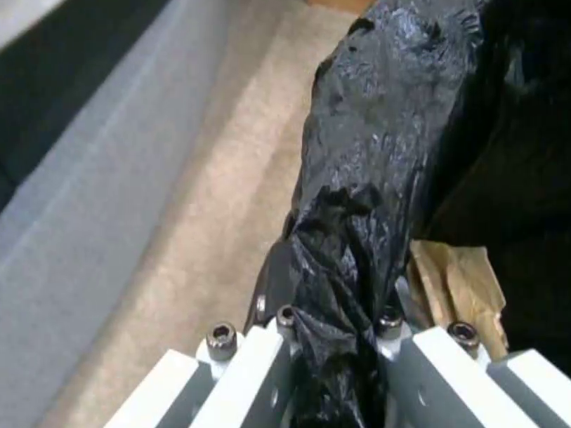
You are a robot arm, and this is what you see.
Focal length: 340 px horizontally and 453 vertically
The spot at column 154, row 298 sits 50.2 centimetres from the camera.
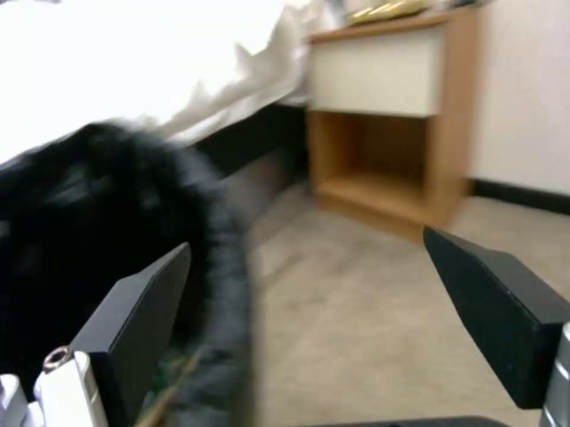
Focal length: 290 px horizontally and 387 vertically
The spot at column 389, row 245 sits 82.4 centimetres from the camera.
